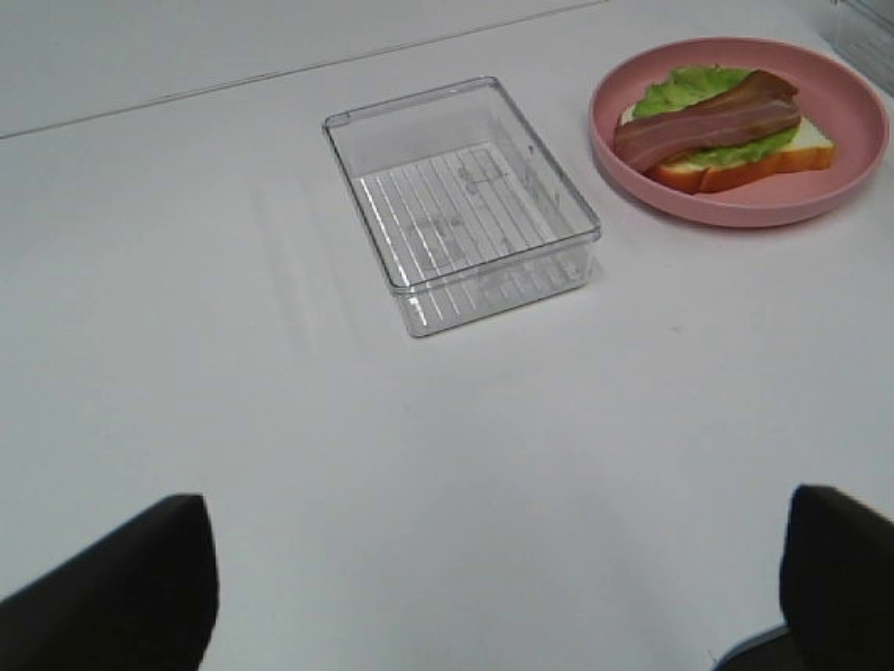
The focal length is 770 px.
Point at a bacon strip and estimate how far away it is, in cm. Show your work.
Position in the image: (758, 108)
Edges: (617, 153), (796, 91)
Size in the image = sqrt((796 - 617)**2 + (153 - 91)**2) = 189 px
Physical size ~ 13.9 cm
Distance from the camera = focal length * physical size / size in the image = 770 * 13.9 / 189 = 56.6 cm
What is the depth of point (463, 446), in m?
0.422
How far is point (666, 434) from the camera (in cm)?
42.1
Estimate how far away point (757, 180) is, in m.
0.549
